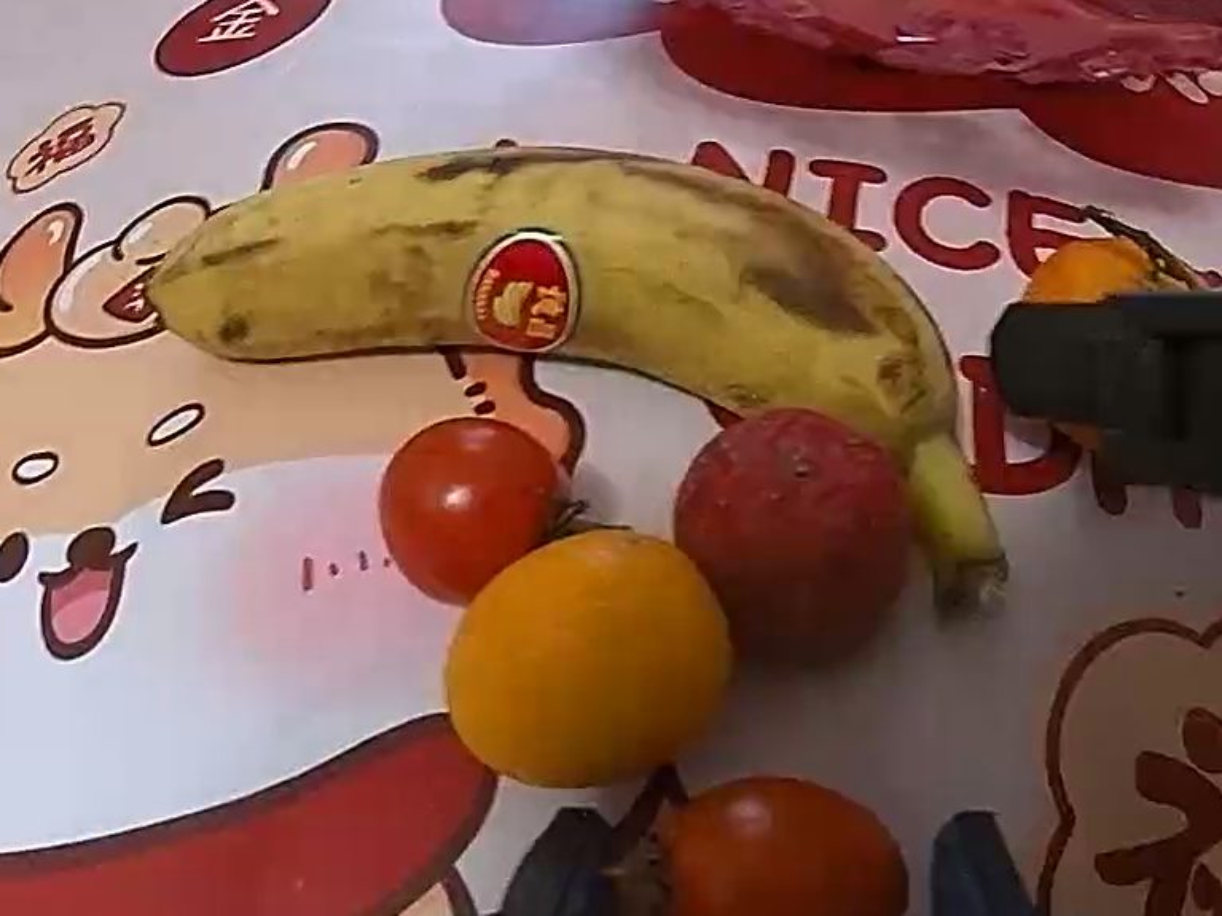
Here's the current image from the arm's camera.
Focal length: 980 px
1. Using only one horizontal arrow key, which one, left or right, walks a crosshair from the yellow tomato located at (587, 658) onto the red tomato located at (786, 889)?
right
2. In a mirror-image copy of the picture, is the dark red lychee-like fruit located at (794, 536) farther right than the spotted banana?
no
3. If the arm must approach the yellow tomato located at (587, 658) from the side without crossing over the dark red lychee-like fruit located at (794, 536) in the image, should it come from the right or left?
left
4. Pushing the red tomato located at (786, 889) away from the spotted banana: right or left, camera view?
right
